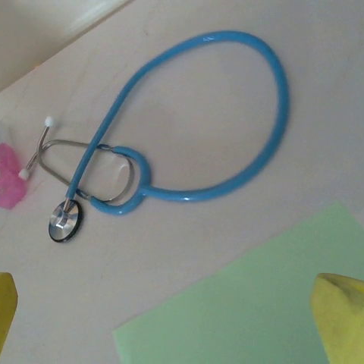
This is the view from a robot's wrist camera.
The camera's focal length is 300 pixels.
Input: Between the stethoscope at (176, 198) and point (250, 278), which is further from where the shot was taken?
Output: stethoscope at (176, 198)
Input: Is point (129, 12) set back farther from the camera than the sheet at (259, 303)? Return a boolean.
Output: true
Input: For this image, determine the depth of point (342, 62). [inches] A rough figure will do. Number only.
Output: 9
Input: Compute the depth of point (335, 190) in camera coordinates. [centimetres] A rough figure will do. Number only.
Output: 21
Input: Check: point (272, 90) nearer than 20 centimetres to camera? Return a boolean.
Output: false
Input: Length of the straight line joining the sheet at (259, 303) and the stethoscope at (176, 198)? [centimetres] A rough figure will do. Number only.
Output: 10
